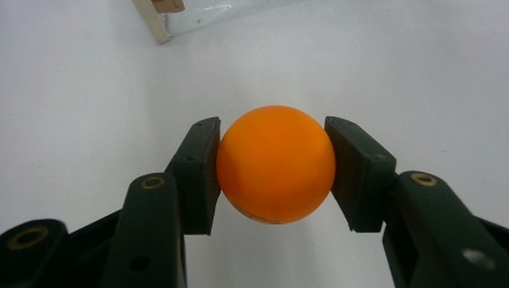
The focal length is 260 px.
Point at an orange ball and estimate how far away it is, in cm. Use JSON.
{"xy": [276, 161], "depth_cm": 8.5}
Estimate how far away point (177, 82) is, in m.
0.189
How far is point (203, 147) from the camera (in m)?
0.084
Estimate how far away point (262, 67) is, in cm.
18.3
